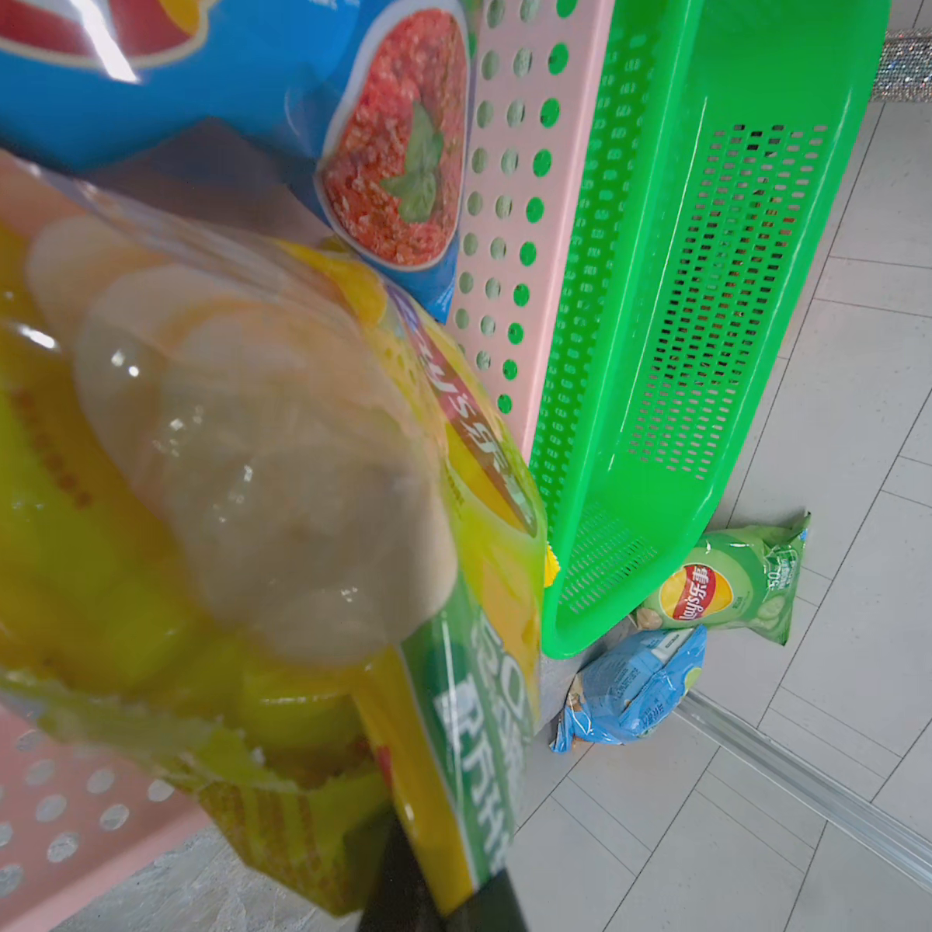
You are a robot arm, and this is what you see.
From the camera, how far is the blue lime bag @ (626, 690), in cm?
61.3 cm
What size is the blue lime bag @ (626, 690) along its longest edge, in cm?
23.9 cm
